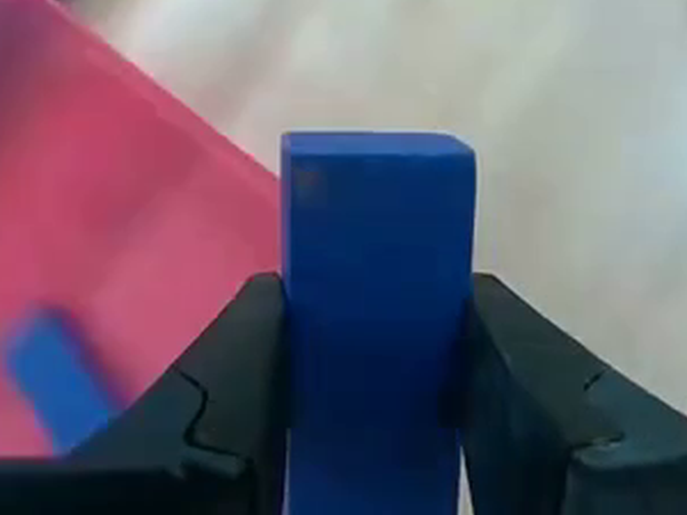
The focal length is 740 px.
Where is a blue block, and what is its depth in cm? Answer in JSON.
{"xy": [74, 401], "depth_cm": 25.6}
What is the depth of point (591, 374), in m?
0.08
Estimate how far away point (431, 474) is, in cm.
10.1
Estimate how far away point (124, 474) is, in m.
0.04
